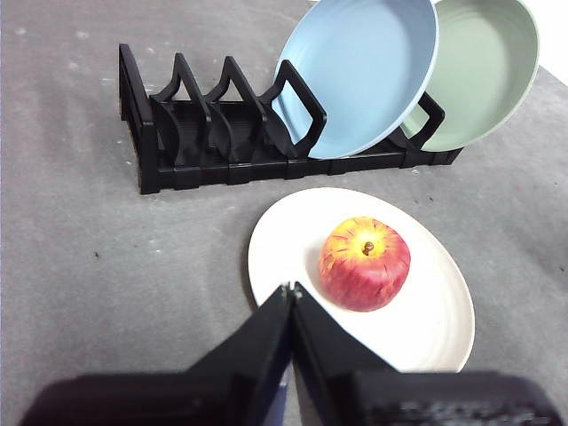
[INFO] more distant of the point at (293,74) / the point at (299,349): the point at (293,74)
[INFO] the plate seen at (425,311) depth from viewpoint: 35.3 centimeters
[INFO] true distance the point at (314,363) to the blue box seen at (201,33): not in the image
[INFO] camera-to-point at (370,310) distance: 32.1 centimeters
